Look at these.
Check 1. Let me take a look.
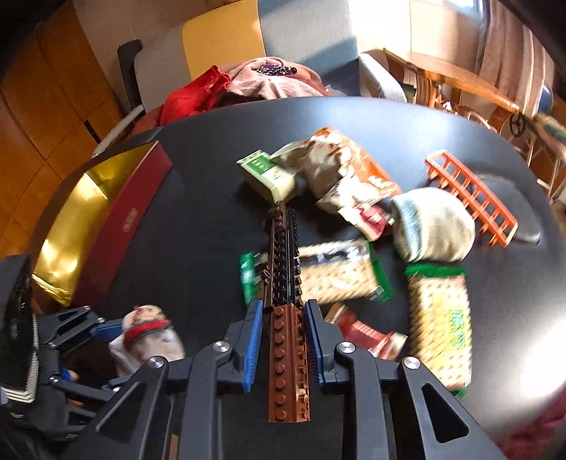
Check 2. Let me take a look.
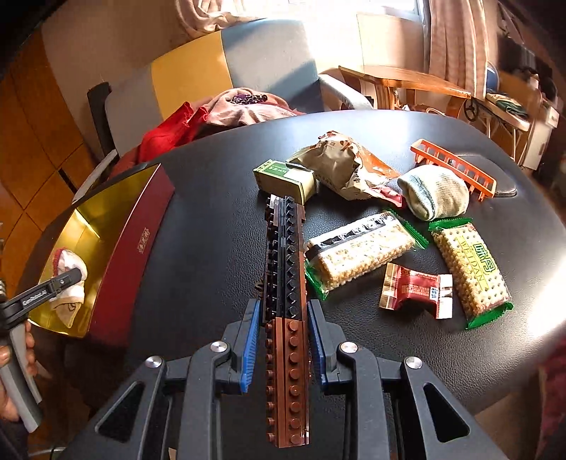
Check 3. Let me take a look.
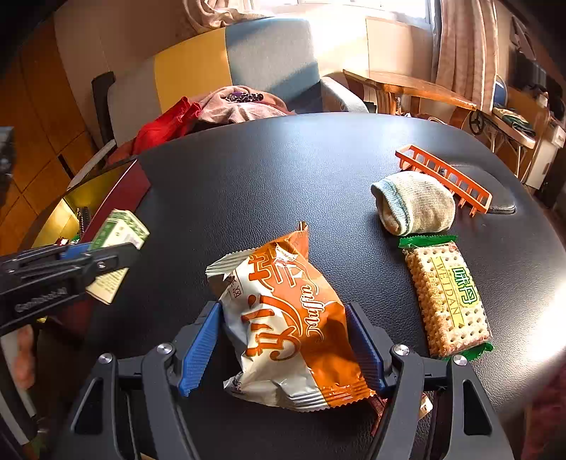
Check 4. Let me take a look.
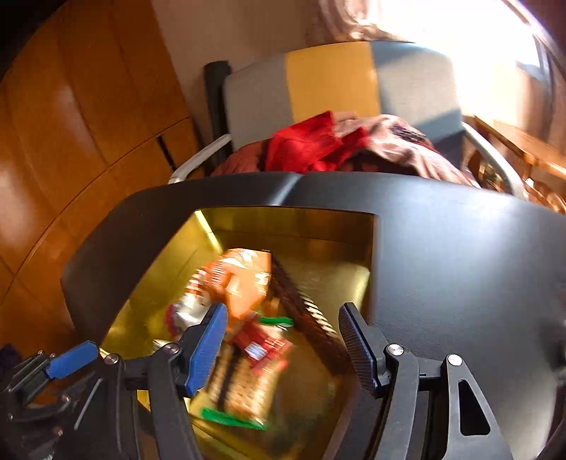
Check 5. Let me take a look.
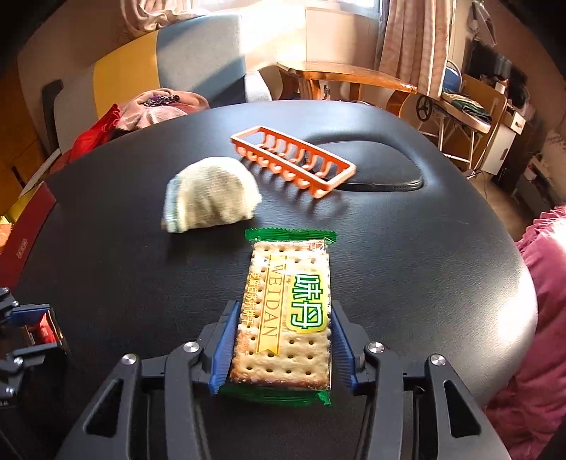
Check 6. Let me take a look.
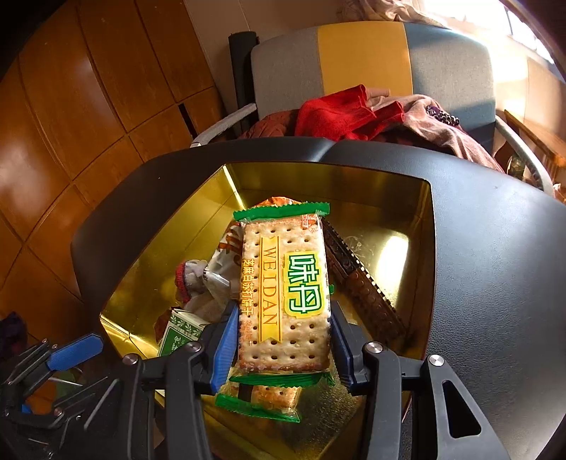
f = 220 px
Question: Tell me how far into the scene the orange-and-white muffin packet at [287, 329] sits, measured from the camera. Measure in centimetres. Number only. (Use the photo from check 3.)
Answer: 9

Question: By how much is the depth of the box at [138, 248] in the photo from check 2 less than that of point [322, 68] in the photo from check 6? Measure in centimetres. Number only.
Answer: 45

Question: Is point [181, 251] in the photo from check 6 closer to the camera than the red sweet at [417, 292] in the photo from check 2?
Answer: No

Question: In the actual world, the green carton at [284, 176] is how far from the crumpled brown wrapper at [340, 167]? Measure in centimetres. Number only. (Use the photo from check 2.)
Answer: 6

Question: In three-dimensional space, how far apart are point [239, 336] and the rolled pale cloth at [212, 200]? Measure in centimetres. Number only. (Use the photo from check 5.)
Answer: 10

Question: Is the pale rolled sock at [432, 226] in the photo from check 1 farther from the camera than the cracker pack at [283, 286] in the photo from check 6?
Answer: Yes

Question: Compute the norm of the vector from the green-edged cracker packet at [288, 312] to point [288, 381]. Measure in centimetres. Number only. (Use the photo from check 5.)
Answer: 4

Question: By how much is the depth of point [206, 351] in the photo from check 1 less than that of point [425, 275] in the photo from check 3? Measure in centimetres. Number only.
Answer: 6

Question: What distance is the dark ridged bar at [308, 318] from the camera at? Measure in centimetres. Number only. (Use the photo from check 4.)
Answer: 19

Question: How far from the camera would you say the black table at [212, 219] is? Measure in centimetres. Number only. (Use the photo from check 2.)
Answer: 26

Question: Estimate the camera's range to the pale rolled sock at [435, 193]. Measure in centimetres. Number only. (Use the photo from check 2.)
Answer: 18

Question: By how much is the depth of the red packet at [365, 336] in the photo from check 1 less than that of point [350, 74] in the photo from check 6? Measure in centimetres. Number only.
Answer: 51

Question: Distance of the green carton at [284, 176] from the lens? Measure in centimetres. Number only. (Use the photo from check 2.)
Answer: 23

